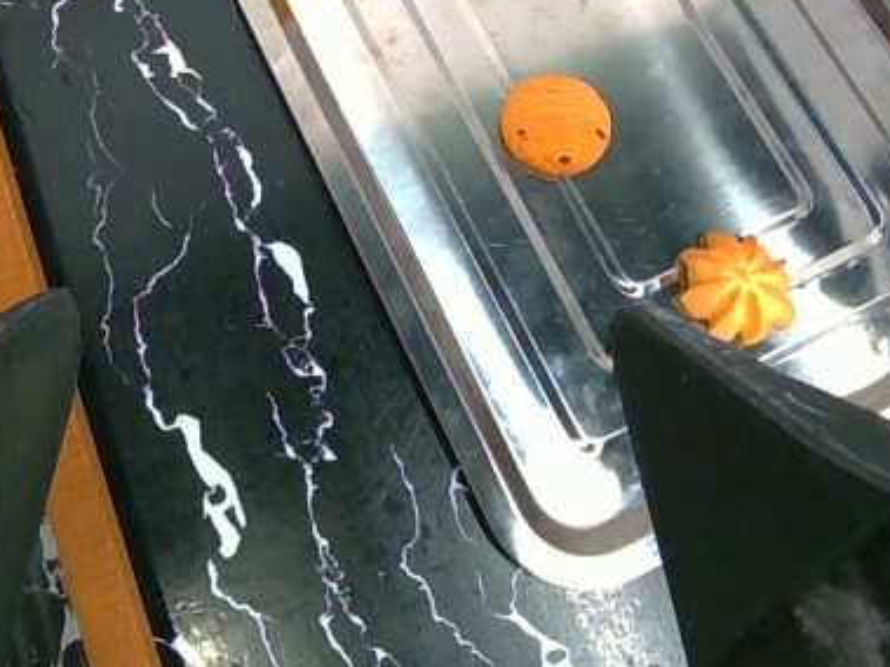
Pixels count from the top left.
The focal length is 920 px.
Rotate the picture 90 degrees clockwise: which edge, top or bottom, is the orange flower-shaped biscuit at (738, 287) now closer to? Bottom.
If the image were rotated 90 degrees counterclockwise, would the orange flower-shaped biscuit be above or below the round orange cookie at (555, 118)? Above.
